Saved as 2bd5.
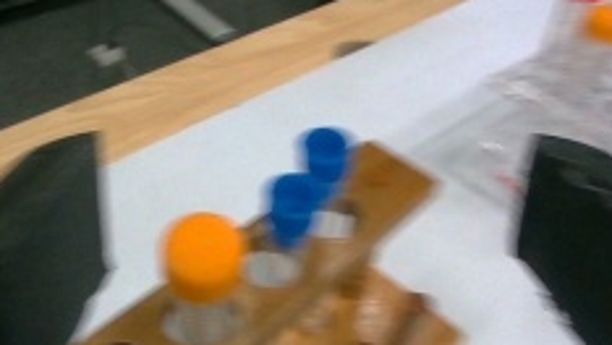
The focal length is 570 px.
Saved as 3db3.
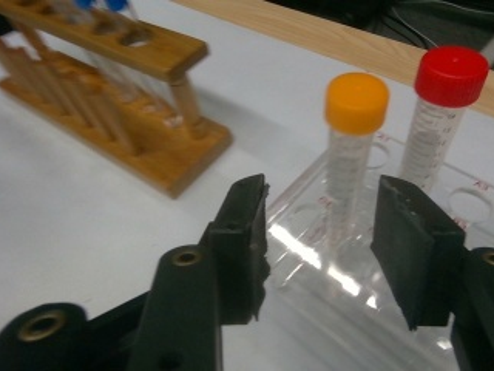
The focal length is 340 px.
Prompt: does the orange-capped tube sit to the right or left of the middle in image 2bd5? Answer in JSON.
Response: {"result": "left"}

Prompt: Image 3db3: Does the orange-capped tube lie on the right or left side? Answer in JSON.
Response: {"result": "right"}

